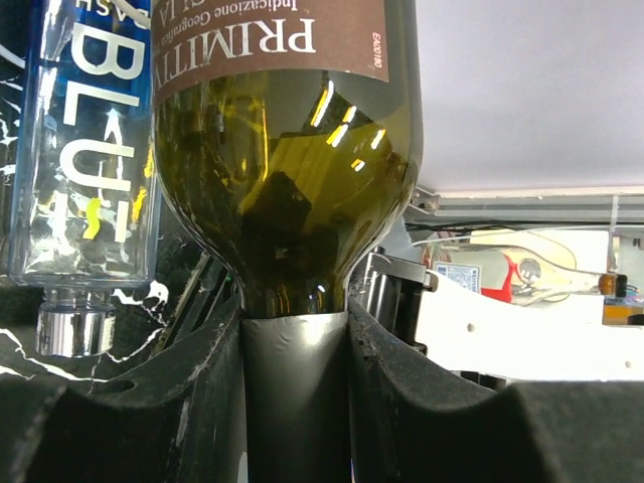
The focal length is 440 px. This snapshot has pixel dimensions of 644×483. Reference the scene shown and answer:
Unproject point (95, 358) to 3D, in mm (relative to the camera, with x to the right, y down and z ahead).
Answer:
(-139, 72, 257)

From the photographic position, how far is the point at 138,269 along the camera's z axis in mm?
195

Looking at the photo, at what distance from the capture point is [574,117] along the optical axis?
0.46m

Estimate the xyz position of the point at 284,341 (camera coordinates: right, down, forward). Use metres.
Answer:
(-0.009, 0.023, 0.098)

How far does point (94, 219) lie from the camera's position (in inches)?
7.21

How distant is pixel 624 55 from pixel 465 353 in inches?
12.01

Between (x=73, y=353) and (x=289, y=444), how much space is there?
145 millimetres

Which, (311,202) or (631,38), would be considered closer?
(311,202)

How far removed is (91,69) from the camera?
180mm

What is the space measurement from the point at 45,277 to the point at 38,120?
0.212ft

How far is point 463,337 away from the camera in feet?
0.90

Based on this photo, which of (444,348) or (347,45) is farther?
(444,348)

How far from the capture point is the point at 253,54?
0.09 m

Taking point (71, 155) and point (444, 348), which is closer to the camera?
point (71, 155)

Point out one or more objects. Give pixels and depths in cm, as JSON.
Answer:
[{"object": "wine bottle", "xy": [284, 171], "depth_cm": 9.2}, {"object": "blue bottle", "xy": [88, 152], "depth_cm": 18.1}]

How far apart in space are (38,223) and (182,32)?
121mm

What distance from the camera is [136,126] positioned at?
0.19m

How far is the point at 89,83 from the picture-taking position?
0.18 m
